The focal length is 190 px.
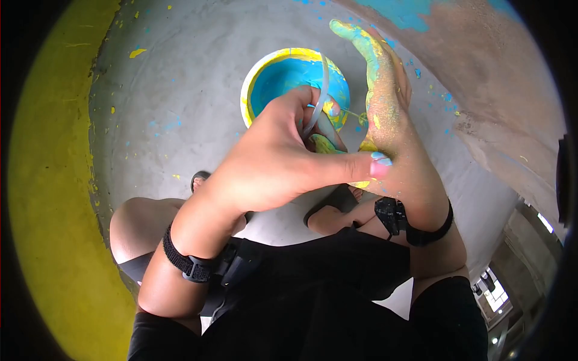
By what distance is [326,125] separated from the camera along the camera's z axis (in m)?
0.174

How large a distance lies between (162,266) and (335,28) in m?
0.272

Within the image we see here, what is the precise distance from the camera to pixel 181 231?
13.9 centimetres

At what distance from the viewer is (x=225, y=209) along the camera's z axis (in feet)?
0.430

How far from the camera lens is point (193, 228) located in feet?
0.445

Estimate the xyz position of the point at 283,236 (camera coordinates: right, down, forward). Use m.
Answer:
(-0.030, 0.242, 0.785)

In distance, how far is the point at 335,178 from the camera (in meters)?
0.121

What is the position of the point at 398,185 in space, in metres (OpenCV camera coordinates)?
(0.094, 0.004, 0.141)

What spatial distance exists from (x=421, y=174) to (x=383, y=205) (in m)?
0.099

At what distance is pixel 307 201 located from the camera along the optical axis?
27.80 inches

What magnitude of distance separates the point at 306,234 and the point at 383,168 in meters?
0.704

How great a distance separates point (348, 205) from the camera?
0.669 metres

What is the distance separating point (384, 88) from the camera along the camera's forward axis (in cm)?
11.3

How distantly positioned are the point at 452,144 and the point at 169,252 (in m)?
1.082

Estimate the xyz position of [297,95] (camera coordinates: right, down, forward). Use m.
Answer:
(0.006, -0.075, 0.149)

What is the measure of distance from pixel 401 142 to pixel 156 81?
2.302 ft

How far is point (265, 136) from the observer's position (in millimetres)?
132
